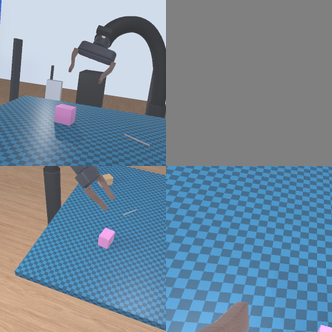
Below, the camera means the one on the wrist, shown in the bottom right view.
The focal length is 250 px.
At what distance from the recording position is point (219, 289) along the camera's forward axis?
34.4cm

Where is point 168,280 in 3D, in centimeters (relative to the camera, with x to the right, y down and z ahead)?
(-9.2, 3.8, 35.4)

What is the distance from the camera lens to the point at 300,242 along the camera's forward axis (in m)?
0.39

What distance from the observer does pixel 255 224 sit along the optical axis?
41.9 centimetres

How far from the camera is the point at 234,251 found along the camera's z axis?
1.257ft

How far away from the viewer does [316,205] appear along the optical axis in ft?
1.48

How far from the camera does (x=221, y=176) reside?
1.638 feet

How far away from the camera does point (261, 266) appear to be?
1.200ft

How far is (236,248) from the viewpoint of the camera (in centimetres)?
38.7

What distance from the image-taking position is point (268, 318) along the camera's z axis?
0.32m

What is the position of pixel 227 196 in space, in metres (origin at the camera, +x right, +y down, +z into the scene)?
(-0.034, -0.092, 0.462)
